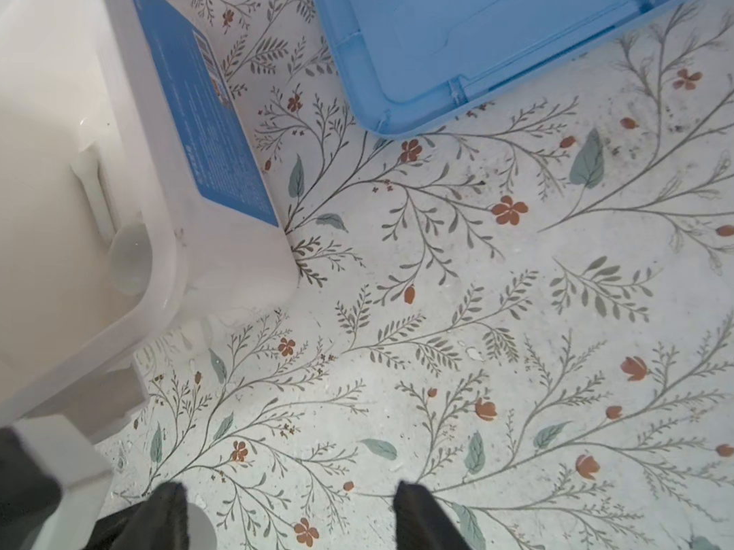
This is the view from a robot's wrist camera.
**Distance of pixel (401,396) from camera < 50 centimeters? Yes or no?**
Yes

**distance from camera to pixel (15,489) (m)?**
The depth is 0.106 meters.

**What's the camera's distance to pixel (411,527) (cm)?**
9.0 centimeters, roughly.

